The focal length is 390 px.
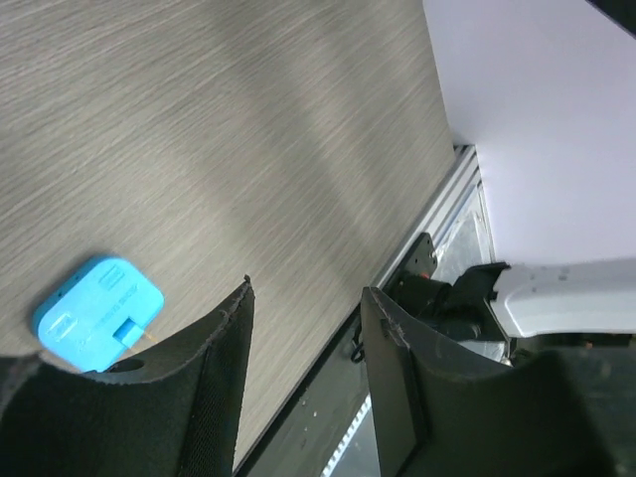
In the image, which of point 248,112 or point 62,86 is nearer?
point 62,86

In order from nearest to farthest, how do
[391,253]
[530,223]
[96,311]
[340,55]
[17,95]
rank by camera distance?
1. [17,95]
2. [96,311]
3. [340,55]
4. [391,253]
5. [530,223]

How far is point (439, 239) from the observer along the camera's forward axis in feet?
1.972

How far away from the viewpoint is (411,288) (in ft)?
1.621

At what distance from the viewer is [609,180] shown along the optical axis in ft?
1.912

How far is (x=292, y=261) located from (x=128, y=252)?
0.156m

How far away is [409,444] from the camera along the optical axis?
73 millimetres

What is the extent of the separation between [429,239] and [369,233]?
14.1 centimetres

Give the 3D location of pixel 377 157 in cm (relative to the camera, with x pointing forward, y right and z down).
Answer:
(46.1, 6.9, -9.8)

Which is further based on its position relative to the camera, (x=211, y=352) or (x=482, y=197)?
(x=482, y=197)

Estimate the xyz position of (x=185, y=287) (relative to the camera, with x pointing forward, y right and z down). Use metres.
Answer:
(0.296, -0.102, 0.036)

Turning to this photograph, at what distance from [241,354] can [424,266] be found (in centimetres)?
48.1

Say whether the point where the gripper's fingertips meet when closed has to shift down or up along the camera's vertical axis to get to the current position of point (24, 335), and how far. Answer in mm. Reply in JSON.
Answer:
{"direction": "down", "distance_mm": 36}

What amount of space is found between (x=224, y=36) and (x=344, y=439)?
17.84 inches

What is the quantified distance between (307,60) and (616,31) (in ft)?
1.286

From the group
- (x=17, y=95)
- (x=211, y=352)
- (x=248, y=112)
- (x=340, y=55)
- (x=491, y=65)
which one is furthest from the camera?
(x=491, y=65)

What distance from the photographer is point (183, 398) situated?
0.060 metres

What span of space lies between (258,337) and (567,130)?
536mm

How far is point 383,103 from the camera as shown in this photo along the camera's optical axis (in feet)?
1.498

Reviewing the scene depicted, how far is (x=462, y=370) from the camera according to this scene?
0.219ft

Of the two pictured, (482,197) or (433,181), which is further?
(482,197)

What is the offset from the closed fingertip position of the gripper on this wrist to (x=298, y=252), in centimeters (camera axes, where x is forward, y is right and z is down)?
(23.3, -1.7, -0.6)

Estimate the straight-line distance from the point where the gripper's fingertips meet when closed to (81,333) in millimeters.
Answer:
165

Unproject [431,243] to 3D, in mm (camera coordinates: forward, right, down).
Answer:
(572, 165, 5)

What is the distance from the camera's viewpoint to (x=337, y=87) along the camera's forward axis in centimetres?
39.6

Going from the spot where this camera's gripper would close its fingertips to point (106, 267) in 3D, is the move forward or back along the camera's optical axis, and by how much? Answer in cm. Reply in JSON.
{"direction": "forward", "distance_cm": 8.8}

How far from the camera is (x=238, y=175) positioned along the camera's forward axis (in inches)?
12.59
